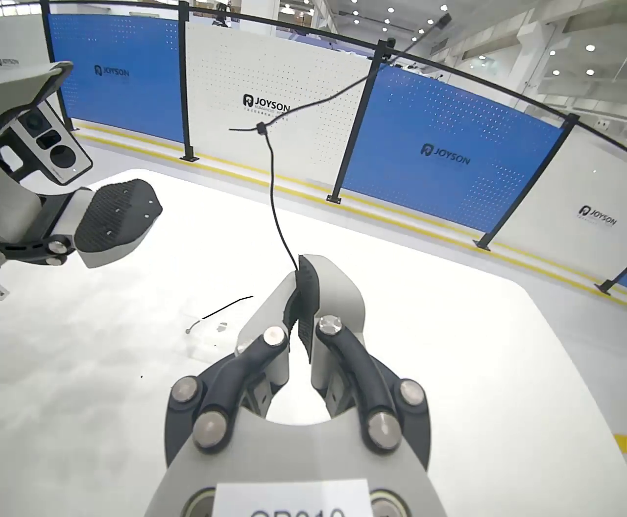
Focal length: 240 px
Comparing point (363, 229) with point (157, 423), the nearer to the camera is point (157, 423).
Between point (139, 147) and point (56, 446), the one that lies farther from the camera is point (139, 147).
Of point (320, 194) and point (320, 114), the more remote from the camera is point (320, 194).
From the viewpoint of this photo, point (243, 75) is 173 cm away.
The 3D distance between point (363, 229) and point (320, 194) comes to 54 cm.
